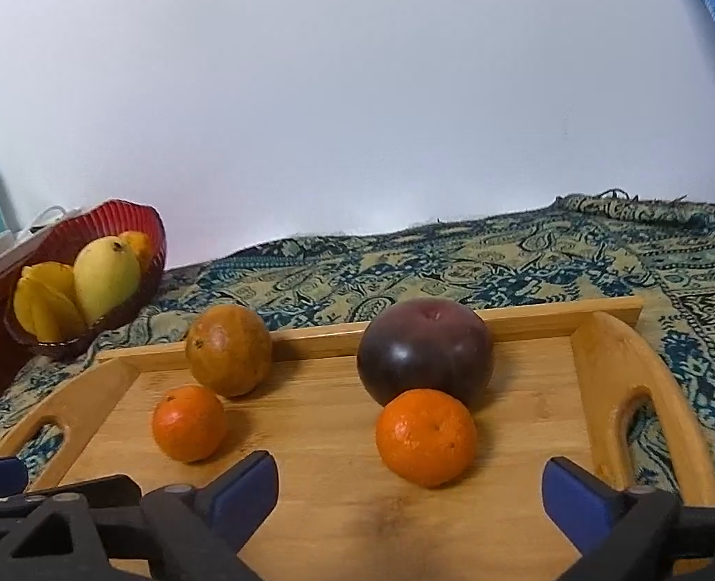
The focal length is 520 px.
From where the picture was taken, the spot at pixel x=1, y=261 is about 21.9 in away.
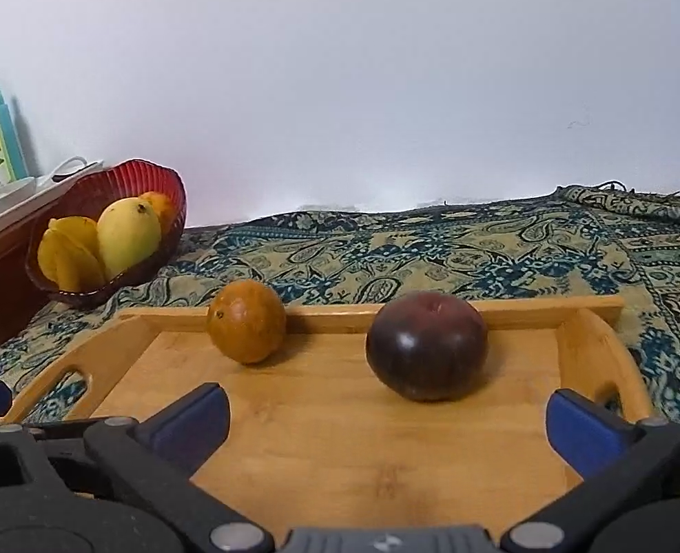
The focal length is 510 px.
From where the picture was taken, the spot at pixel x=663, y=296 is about 12.4 in away.
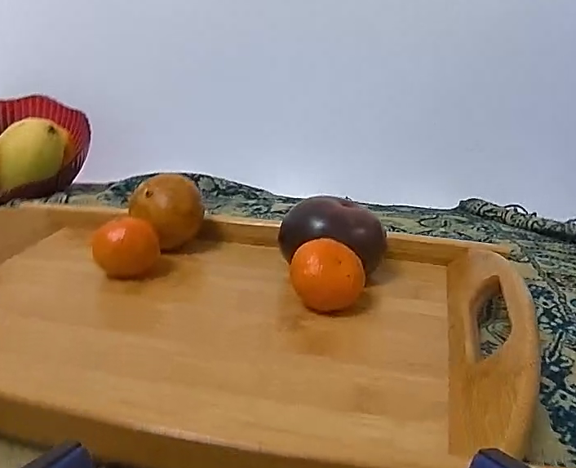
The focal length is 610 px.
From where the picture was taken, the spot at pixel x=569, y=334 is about 12.9 in away.
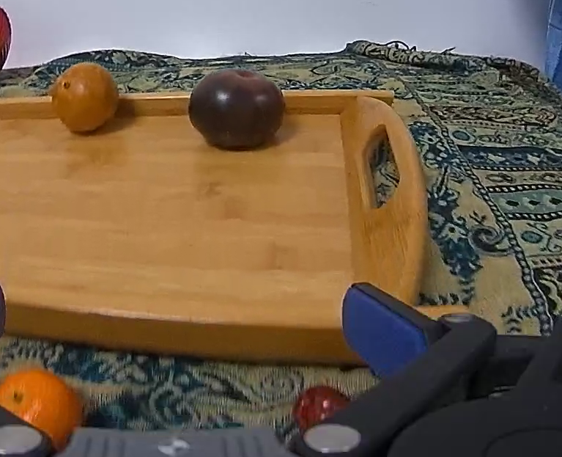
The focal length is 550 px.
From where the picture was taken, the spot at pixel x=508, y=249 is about 11.1 in away.
